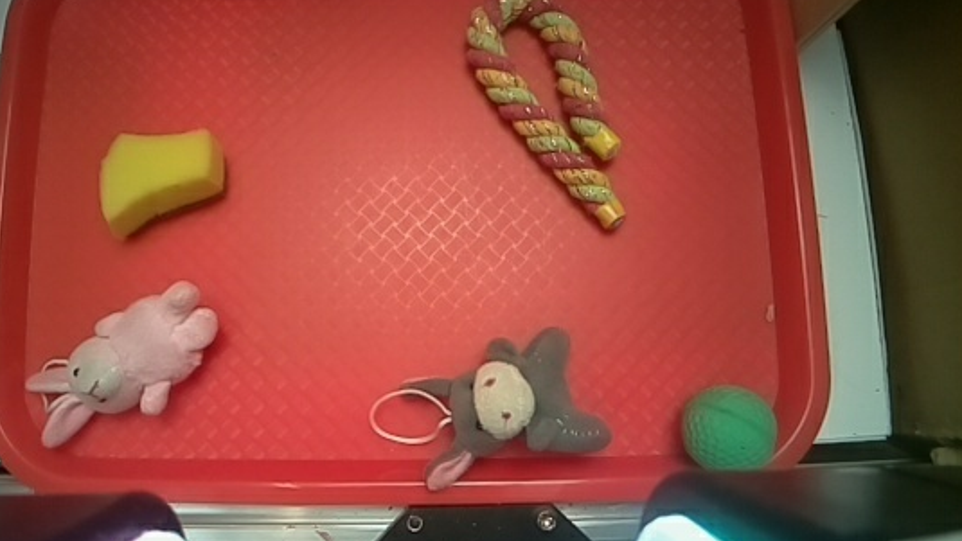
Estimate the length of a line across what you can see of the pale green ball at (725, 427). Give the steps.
Physical size: about 4.5 cm
Edge pixels: (682, 427), (777, 427)
Size in pixels = 777 - 682 = 95 px
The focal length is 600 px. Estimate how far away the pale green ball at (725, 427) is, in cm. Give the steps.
Distance from the camera = focal length * physical size / size in pixels = 600 * 4.5 / 95 = 28.4 cm
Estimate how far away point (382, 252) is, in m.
0.32
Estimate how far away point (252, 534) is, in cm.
30.6
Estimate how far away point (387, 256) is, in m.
0.32
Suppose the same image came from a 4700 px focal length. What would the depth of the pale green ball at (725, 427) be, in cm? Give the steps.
Distance from the camera = focal length * physical size / size in pixels = 4700 * 4.5 / 95 = 222.6 cm
